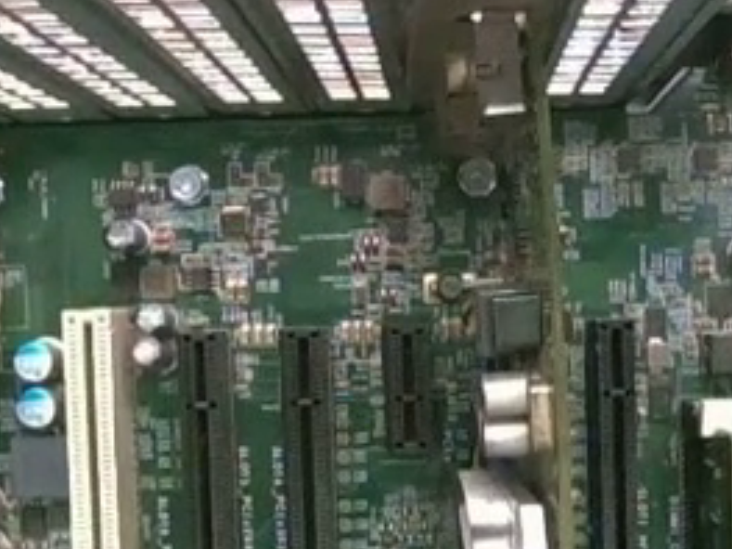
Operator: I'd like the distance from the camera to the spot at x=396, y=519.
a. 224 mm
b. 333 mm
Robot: a. 224 mm
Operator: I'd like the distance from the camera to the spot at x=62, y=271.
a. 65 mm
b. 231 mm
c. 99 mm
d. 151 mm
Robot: b. 231 mm
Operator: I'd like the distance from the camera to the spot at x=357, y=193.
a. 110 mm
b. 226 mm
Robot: b. 226 mm
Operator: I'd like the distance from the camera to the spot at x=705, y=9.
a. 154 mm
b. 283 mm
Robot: a. 154 mm
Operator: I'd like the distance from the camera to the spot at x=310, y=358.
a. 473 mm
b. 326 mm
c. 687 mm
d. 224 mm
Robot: d. 224 mm
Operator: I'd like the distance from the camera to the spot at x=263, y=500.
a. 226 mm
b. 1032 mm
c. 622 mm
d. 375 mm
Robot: a. 226 mm
